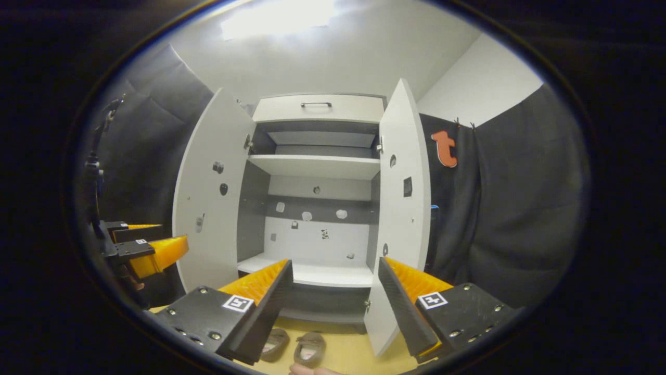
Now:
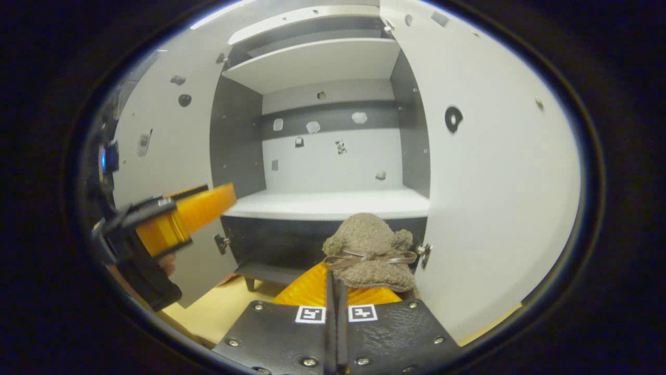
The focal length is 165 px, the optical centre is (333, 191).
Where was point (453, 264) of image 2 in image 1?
[378, 315]
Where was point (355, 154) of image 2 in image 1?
[334, 240]
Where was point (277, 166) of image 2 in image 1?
[275, 238]
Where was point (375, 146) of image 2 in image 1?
[349, 235]
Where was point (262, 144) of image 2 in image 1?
[265, 219]
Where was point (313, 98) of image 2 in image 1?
[310, 190]
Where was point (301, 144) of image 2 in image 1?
[295, 226]
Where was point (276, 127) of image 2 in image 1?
[278, 208]
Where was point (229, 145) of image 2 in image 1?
[246, 222]
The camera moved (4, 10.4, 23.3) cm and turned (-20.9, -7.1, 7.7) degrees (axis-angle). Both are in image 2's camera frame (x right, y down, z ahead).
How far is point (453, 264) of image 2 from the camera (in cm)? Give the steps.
Match in image 1: (378, 315)
Lens distortion: too large to triangulate
Depth by eye ≈ 15.7 cm
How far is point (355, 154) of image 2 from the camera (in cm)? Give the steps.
Match in image 1: (334, 240)
Lens distortion: too large to triangulate
Depth by eye ≈ 52.5 cm
